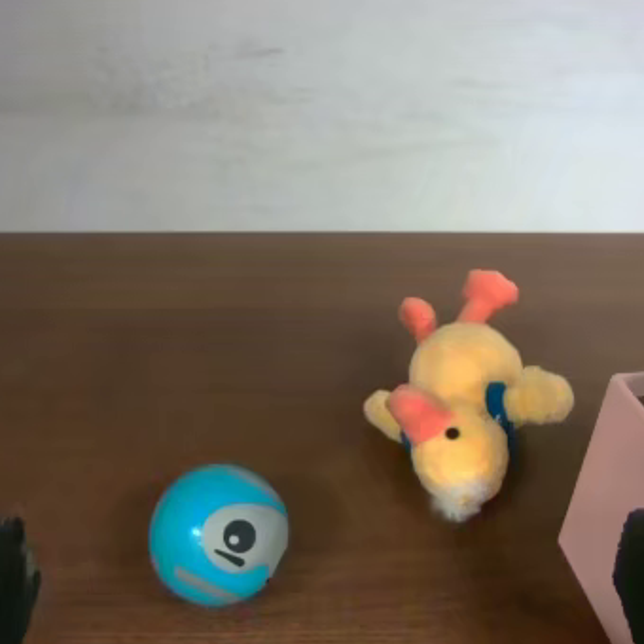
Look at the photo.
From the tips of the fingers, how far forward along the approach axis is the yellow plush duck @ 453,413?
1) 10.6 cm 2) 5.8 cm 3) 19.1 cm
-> 3
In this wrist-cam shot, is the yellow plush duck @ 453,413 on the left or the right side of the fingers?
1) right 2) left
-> 1
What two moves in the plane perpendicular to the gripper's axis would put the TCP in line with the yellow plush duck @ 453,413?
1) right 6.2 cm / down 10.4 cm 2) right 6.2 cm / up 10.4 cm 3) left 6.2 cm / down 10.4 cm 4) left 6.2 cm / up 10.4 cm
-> 1
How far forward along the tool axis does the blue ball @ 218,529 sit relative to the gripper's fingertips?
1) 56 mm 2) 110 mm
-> 2
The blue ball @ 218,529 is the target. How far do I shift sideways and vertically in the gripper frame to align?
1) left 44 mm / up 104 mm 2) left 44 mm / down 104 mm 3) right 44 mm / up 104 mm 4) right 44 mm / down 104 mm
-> 2
